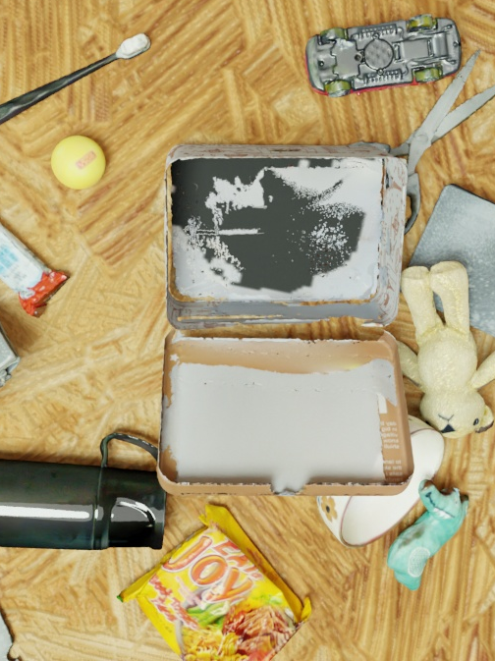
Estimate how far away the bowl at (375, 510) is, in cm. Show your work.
Edge pixels: (331, 532), (441, 436)
Physical size ≈ 11.5 cm
Size in pixels = √((441 - 331)² + (532 - 436)²) = 146 px
Focal length ≈ 900 px
Distance from the camera = focal length · physical size / size in pixels = 900 · 11.5 / 146 = 70.9 cm
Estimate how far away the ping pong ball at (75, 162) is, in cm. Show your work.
Edge pixels: (50, 162), (106, 162)
Physical size ≈ 4.3 cm
Size in pixels = 106 - 50 = 56 px
Distance from the camera = focal length · physical size / size in pixels = 900 · 4.3 / 56 = 69.1 cm
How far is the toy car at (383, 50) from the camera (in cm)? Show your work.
Edge pixels: (307, 67), (460, 42)
Physical size ≈ 12.1 cm
Size in pixels = √((460 - 307)² + (67 - 42)²) = 155 px
Distance from the camera = focal length · physical size / size in pixels = 900 · 12.1 / 155 = 70.3 cm
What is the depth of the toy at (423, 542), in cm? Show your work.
Edge pixels: (454, 488), (403, 585)
Physical size ≈ 9.0 cm
Size in pixels = √((454 - 403)² + (585 - 488)²) = 110 px
Distance from the camera = focal length · physical size / size in pixels = 900 · 9.0 / 110 = 73.6 cm
